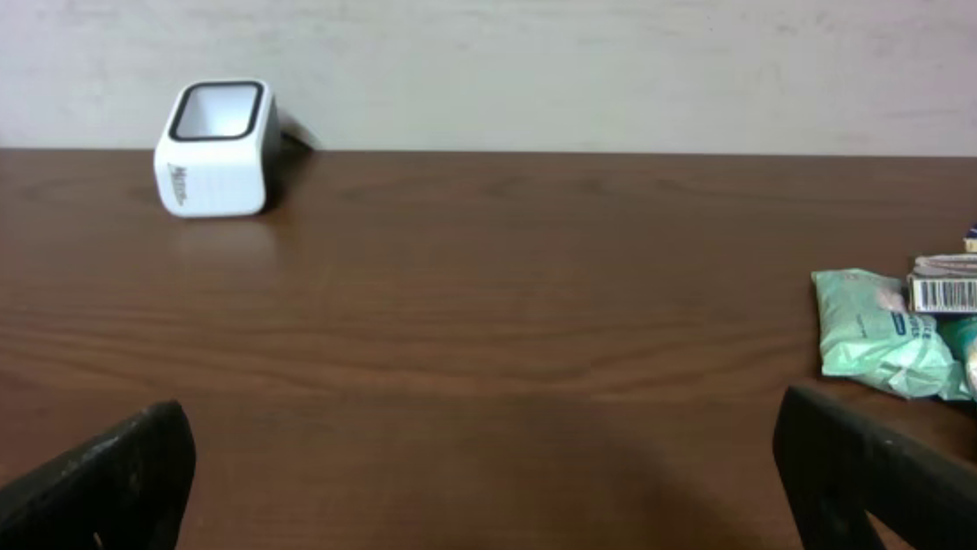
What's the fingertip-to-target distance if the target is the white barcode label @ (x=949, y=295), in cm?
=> 35.8 centimetres
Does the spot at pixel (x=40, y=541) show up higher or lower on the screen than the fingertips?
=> lower
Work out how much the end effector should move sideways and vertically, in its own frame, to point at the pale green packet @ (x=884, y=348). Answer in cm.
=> right 22.6 centimetres / down 11.3 centimetres
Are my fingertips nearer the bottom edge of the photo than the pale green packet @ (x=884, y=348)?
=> yes
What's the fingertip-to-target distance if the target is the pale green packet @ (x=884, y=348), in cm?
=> 31.7 centimetres
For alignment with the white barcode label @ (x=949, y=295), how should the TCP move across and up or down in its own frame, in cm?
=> right 27.2 centimetres / down 9.2 centimetres
